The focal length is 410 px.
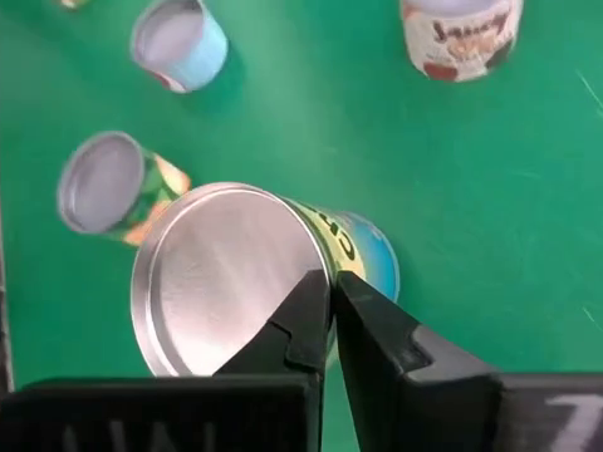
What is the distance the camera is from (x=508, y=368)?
19.2 cm

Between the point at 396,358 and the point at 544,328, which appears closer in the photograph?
the point at 396,358

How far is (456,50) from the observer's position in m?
0.214

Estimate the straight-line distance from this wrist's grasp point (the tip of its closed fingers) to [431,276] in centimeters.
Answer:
12.1

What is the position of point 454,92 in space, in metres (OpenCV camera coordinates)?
(0.088, -0.077, 0.237)

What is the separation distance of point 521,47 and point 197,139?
0.211 m

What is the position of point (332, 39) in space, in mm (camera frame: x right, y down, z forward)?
(21, -125, 276)

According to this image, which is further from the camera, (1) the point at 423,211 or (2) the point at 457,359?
(1) the point at 423,211

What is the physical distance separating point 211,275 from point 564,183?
18.3cm

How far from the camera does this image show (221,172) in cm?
27.7

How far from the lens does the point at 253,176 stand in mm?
268

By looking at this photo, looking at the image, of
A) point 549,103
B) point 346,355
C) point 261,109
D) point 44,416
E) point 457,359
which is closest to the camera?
point 44,416

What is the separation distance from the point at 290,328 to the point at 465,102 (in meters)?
0.207

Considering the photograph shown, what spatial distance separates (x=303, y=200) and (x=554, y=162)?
0.448ft

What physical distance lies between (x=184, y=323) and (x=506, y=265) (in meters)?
0.160

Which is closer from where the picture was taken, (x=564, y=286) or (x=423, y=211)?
(x=564, y=286)

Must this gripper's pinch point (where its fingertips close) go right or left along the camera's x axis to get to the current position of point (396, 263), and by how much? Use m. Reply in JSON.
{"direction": "right", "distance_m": 0.041}

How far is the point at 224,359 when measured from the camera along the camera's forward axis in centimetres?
11.9

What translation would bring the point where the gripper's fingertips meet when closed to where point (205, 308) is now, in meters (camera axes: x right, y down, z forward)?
(-0.039, 0.006, 0.013)

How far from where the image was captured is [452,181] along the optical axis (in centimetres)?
22.5

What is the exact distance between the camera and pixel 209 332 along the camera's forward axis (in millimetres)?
121

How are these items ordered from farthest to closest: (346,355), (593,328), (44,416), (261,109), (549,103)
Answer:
(261,109), (549,103), (593,328), (346,355), (44,416)

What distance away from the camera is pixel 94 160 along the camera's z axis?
250 mm

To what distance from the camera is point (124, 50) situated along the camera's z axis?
34.8 cm

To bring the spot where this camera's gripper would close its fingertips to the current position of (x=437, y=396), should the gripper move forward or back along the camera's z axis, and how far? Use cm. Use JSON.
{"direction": "back", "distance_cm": 5.9}

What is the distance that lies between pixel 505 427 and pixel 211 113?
28.8 cm

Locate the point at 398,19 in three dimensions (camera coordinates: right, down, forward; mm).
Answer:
(62, -132, 262)
